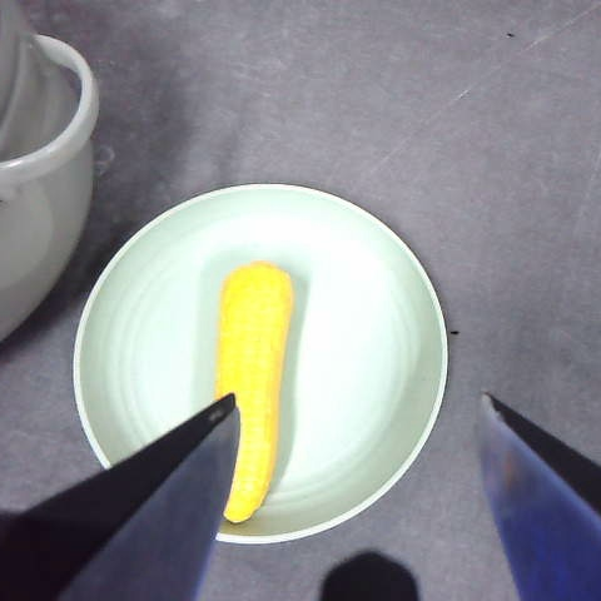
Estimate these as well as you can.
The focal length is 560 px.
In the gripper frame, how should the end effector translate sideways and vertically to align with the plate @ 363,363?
right: 2 mm and down: 84 mm

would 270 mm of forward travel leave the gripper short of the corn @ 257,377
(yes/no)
no

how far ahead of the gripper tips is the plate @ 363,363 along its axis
approximately 182 mm

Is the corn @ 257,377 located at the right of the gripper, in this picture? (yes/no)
no

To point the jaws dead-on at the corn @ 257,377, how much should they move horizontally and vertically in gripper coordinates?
left: 53 mm and down: 70 mm

